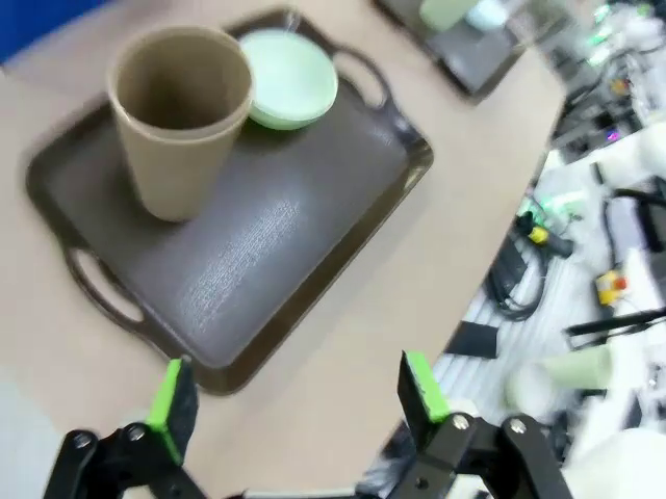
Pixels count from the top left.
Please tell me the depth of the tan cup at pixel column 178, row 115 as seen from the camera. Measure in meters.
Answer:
0.274
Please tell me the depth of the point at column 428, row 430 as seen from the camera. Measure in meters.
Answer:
0.103
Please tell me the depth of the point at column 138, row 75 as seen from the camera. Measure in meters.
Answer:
0.202
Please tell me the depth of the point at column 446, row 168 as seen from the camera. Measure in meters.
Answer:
0.499
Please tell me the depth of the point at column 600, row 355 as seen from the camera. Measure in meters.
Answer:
0.574
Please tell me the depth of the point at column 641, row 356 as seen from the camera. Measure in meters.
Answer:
0.816
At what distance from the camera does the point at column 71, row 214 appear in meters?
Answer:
0.289
